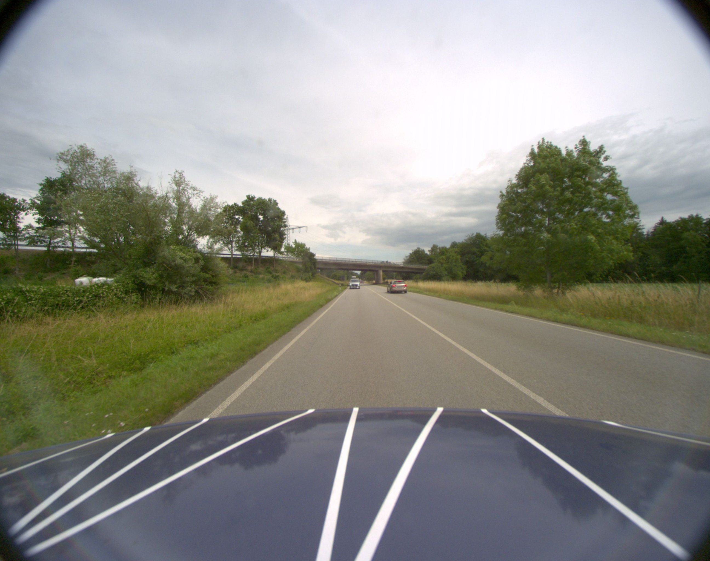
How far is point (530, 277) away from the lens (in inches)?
636

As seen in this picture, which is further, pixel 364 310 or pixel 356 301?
pixel 356 301

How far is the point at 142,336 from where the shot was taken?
778cm

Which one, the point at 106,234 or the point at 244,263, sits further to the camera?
the point at 244,263

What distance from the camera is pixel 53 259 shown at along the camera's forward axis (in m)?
33.7

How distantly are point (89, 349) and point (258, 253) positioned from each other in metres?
43.7

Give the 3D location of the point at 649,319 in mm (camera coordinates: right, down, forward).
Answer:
(9438, 1154, 8035)

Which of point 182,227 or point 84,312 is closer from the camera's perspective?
point 84,312

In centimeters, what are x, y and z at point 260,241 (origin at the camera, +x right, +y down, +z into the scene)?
(-1970, -865, 5131)

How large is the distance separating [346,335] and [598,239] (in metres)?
13.6

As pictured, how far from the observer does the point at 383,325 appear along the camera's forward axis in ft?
29.9

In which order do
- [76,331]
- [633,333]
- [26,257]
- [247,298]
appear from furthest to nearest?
[26,257] > [247,298] > [76,331] > [633,333]

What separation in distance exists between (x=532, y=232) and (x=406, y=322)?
1123cm

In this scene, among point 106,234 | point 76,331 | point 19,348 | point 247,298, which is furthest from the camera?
point 247,298

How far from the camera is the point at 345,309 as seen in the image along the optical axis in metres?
14.2

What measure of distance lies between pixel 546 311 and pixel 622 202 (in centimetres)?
634

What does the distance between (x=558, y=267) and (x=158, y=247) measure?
2099 cm

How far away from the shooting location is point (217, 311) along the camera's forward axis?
13105 mm

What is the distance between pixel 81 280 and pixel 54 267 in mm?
9848

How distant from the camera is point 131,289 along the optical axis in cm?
1125

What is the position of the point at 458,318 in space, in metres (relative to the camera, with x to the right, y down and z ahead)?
(4.18, 1.42, 10.15)

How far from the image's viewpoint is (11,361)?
17.6ft

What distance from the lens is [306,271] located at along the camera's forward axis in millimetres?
53874
